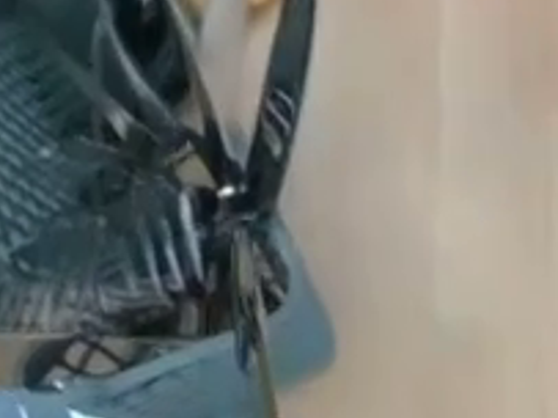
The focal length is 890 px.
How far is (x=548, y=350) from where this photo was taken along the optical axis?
0.39m

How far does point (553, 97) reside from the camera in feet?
1.39

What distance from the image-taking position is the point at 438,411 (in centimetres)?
39.1

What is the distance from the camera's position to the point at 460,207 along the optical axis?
0.42 m

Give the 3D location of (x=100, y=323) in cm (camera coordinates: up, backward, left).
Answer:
(-3.5, -26.8, 5.5)

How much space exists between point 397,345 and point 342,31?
0.15m

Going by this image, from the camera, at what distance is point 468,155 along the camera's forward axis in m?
0.42

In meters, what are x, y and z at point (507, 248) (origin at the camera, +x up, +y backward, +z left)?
(-0.019, -0.407, -0.099)

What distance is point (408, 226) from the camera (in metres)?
0.42

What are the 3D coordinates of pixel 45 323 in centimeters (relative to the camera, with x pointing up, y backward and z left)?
(-3.2, -24.8, 6.7)

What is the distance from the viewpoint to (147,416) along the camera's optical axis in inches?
11.99

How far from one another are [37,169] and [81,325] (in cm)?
6.8

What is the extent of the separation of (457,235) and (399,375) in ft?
0.22

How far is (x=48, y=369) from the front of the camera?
0.25m

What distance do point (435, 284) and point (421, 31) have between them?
0.12 m

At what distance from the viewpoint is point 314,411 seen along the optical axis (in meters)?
0.40

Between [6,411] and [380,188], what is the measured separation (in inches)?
7.79
